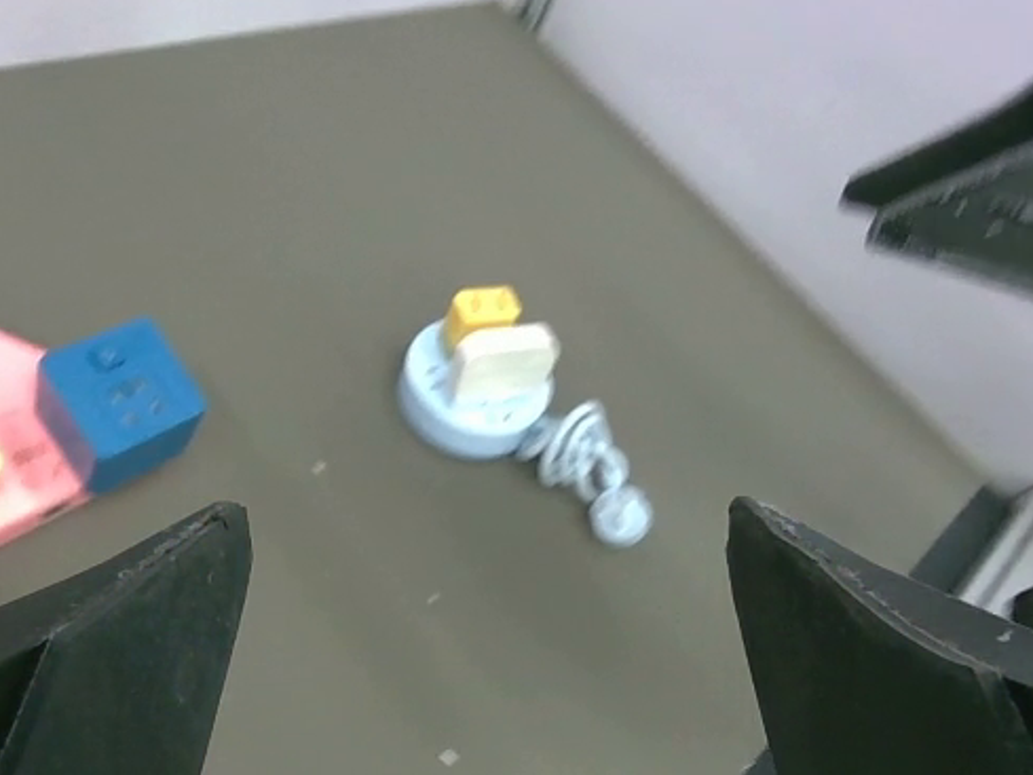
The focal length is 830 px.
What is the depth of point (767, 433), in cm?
66.8
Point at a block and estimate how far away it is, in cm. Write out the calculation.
Pixel: (119, 400)
Endpoints: (55, 438), (181, 361)
Size in pixels = sqrt((181 - 55)^2 + (438 - 361)^2) = 148 px
Actual size ≈ 7.2 cm
Depth = focal length * actual size / size in pixels = 830 * 7.2 / 148 = 40.4 cm
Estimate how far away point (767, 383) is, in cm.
70.5
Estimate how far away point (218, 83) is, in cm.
68.4
